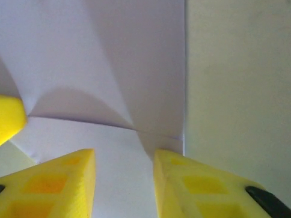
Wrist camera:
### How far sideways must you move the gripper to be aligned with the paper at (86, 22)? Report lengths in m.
Best guess: 0.017 m to the left.

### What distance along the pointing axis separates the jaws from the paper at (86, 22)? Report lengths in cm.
3.3 cm.

